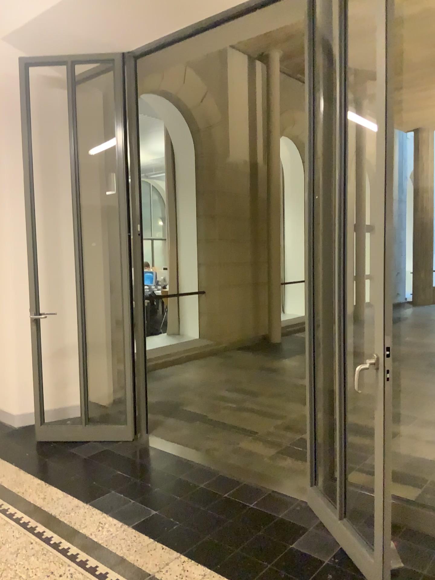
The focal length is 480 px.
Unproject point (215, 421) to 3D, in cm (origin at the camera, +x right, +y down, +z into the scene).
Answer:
(-1, 122, 425)

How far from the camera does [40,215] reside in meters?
4.33

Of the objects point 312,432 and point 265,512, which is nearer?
point 265,512

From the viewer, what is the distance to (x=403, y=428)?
3.98m

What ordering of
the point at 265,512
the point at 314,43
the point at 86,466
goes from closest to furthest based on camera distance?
the point at 314,43, the point at 265,512, the point at 86,466

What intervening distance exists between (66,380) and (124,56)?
288 centimetres

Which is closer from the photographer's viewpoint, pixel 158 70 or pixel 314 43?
pixel 314 43

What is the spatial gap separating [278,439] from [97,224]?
2583mm

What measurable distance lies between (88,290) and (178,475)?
2.08 m

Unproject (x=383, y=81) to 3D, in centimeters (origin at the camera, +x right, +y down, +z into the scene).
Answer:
(69, -84, 201)

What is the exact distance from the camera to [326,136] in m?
2.81

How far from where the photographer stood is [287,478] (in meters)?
3.18

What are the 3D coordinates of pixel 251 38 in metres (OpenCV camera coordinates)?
(0.26, -1.83, 3.59)

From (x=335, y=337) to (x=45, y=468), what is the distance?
221 cm

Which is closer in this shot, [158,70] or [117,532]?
[117,532]

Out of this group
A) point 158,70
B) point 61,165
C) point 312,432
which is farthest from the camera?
point 61,165

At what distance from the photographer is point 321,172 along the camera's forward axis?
2.88m

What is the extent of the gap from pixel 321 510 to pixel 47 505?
1.63m

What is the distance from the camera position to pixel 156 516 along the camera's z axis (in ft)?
9.06

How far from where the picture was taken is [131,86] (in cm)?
377

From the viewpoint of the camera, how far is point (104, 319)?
472 cm

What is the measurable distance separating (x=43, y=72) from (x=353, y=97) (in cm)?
320

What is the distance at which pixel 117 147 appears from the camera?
381cm
